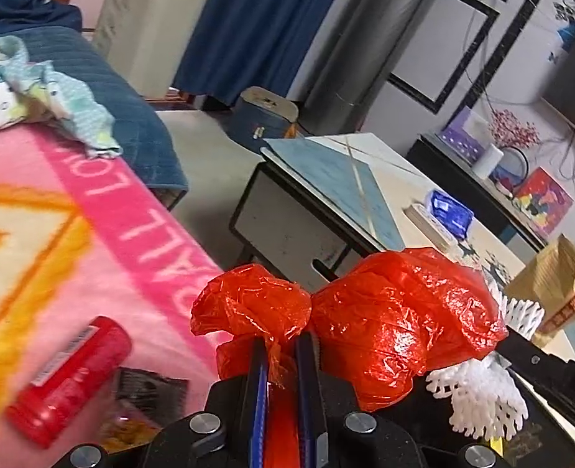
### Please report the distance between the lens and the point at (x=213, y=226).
The depth is 1307 millimetres.

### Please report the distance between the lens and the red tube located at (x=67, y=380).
The depth is 176 millimetres.

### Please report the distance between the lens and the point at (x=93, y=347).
The depth is 201 millimetres.

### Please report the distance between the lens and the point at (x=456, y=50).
The depth is 2004 millimetres.

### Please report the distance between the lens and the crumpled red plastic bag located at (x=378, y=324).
The depth is 131 millimetres.

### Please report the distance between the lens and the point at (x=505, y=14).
The depth is 1766 millimetres.

